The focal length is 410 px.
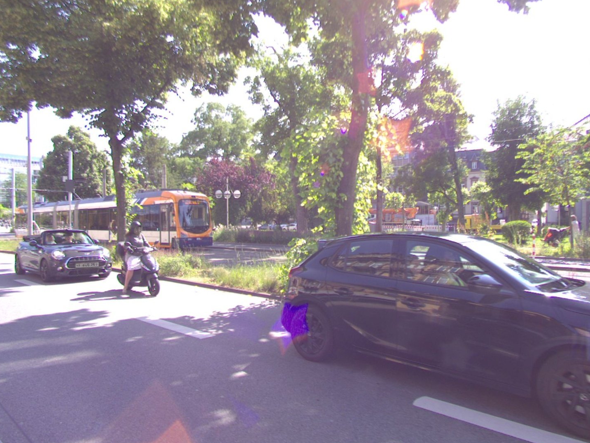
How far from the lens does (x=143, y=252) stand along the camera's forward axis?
30.0ft

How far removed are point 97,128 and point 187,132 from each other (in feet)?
165

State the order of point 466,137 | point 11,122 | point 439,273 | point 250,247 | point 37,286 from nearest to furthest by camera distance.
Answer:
1. point 439,273
2. point 37,286
3. point 11,122
4. point 250,247
5. point 466,137

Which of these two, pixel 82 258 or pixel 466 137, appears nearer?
pixel 82 258

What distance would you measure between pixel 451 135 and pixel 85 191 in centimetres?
4928

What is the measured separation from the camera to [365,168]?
896 cm

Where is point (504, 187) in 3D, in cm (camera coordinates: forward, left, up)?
(4016, -2057, 327)

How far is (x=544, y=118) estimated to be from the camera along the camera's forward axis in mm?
39106

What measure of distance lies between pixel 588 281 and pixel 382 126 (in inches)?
232

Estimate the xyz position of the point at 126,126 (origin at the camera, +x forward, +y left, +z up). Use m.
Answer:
(15.08, 6.19, 3.41)

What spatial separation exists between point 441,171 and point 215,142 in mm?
38683

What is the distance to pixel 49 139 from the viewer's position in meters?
59.7

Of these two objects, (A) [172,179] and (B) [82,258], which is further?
(A) [172,179]

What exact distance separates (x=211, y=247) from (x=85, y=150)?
146ft

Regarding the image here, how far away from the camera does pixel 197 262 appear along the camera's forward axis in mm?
13190

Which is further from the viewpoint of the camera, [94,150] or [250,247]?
[94,150]

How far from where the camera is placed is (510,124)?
3763cm

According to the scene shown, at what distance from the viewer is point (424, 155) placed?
1627 inches

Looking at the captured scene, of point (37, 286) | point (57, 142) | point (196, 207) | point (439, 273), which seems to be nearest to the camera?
point (439, 273)

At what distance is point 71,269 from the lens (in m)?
10.9

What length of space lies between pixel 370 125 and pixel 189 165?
5099 cm

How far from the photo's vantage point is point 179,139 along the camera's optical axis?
206ft

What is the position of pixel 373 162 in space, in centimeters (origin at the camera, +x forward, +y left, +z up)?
(860, -166, 120)
